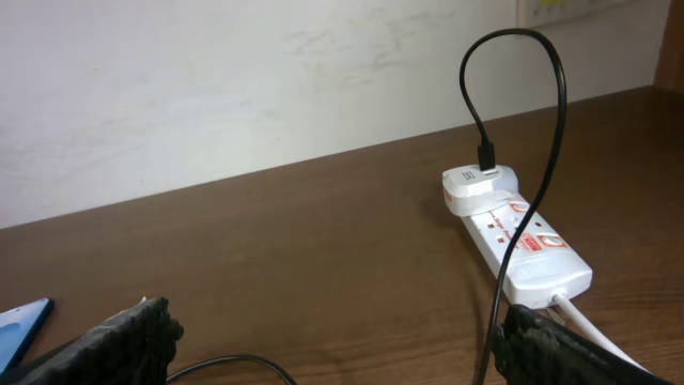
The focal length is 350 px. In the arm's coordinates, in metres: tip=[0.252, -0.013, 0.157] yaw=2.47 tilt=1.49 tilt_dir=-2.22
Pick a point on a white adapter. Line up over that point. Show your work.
White adapter: at (549, 272)
Going straight down, the gripper lands: below the image
Offset right in the image ≈ 0.136 m
Offset up in the image ≈ 0.142 m
Image right, in the arm's axes = (cos(yaw), sin(yaw)) = (cos(2.47), sin(2.47)) = (-0.783, 0.622)
Image up, in the arm's axes = (-sin(yaw), cos(yaw)) = (-0.622, -0.783)
Move = offset right × image right + offset up × image up = 0.136 × (-0.783, 0.622) + 0.142 × (-0.622, -0.783) = (-0.195, -0.027) m
Target = tip + move = (0.252, -0.013) + (-0.195, -0.027) = (0.057, -0.040) m
Distance to move = √((-0.195)² + (-0.027)²) = 0.197 m
Lined up already (within 0.02 m)? 0.197 ≥ 0.02, so no
